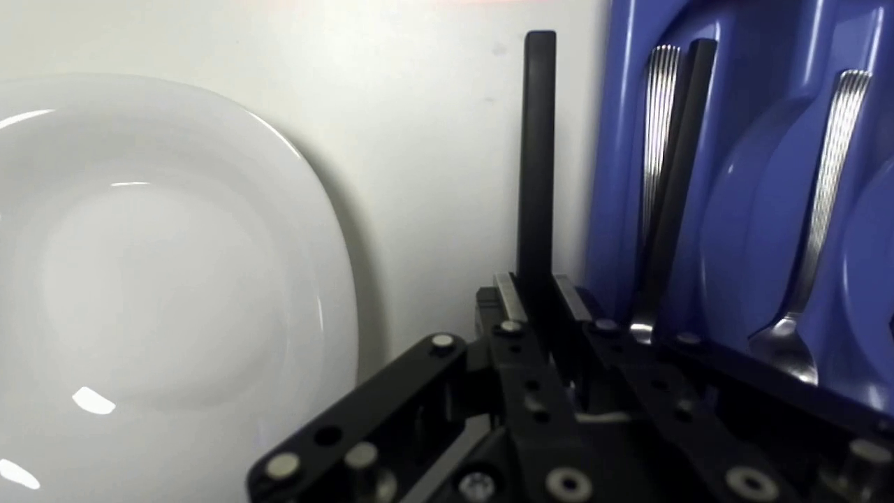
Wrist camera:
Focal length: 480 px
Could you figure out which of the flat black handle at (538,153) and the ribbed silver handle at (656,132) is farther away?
ribbed silver handle
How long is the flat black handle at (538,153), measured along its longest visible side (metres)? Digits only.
0.090
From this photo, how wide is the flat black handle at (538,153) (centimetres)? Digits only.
1.2
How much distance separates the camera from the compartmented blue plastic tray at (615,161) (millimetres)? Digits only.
184
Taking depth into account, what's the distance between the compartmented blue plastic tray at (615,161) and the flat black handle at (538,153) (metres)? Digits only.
0.038
